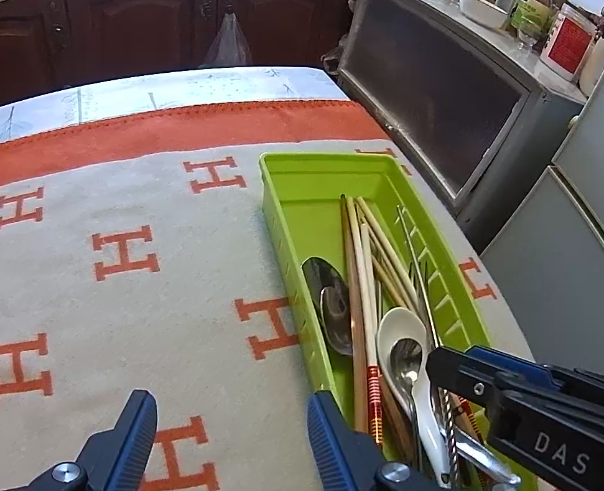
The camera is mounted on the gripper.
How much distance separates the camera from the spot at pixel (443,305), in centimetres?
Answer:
25.7 cm.
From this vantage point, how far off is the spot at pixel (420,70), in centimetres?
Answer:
76.2 cm.
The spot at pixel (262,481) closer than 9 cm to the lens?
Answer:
No.
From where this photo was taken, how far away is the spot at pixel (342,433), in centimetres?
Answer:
8.9 cm.
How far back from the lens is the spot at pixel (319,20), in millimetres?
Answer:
941 mm.
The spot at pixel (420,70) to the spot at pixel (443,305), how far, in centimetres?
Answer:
68.4 cm.
